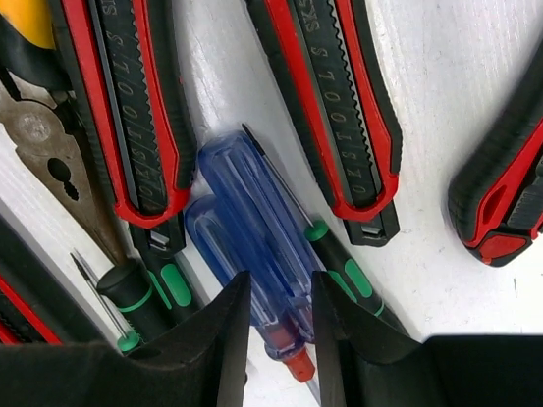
Q: From the camera, how far is point (522, 126) (cm)?
A: 12.8
Q: Given point (190, 157) and point (257, 310), return the one closer to the camera.
A: point (190, 157)
Q: Can you estimate how far point (257, 310) is from point (190, 157) (cm)?
A: 7.1
Q: Measure point (364, 375) to point (207, 217), straight line. [cm]
A: 10.4
Q: Guess how far point (519, 26) is from the lens. [cm]
A: 12.7
Q: Tell me the distance from the viewpoint to point (334, 88). [cm]
A: 12.2
Q: what depth is point (207, 217) at
[cm]
A: 14.2
Q: distance camera point (364, 375)
[cm]
A: 4.5
